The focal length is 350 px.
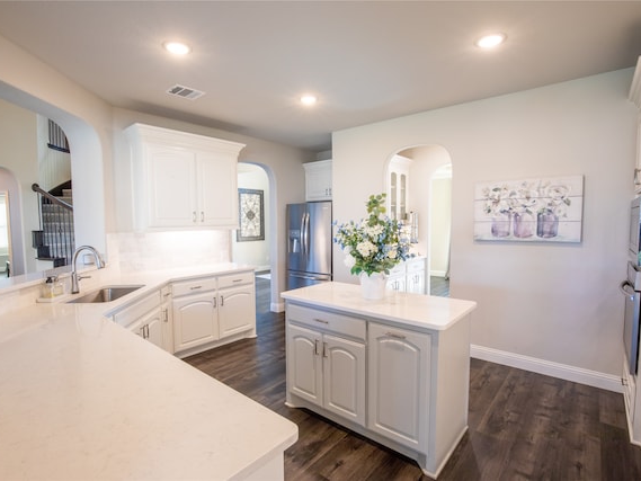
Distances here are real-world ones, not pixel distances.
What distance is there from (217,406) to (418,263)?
4376mm

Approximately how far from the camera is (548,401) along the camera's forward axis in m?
2.72

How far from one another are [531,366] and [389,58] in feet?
9.66

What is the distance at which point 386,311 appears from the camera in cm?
207

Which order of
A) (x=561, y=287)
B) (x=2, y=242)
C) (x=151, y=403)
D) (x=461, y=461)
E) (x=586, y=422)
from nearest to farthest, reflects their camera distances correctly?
(x=151, y=403) < (x=461, y=461) < (x=586, y=422) < (x=561, y=287) < (x=2, y=242)

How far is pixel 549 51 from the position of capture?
2.46m

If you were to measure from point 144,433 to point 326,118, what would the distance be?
143 inches

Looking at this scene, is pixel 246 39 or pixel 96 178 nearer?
pixel 246 39

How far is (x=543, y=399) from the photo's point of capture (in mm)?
2755

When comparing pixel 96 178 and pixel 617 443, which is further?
pixel 96 178

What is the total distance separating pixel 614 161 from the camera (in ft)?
9.31

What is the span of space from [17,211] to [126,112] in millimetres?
3328

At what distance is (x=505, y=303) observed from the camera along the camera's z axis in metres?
3.35

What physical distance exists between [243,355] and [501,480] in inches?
95.7

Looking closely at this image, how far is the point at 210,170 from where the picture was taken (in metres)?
3.85

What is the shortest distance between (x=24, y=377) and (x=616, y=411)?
141 inches

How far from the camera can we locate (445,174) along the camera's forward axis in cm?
780

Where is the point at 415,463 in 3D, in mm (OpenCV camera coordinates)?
(548, 1296, 2034)

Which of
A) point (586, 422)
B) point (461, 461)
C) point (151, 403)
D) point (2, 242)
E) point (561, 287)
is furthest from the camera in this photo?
point (2, 242)

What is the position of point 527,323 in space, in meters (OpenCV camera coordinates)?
(1.90, 0.76, 3.25)

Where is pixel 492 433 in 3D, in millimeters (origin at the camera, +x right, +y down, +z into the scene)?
(1136, 1272, 2328)

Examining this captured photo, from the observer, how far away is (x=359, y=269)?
2308mm

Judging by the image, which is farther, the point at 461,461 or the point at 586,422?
the point at 586,422
